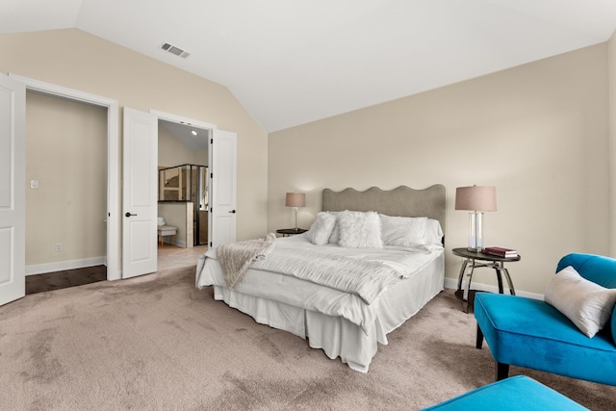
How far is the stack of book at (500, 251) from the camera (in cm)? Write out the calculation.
Edge pixels: (481, 249), (518, 254)
Real size ≈ 36.3 cm
Size in pixels = sqrt((518 - 481)^2 + (254 - 249)^2) = 37 px
Focal length ≈ 280 px
Distance from the camera = focal length * real size / size in pixels = 280 * 36.3 / 37 = 274.7 cm
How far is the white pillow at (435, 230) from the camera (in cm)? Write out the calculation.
Edge pixels: (434, 219), (434, 244)
Real size ≈ 31.9 cm
Size in pixels = 244 - 219 = 25 px
Distance from the camera = focal length * real size / size in pixels = 280 * 31.9 / 25 = 357.3 cm
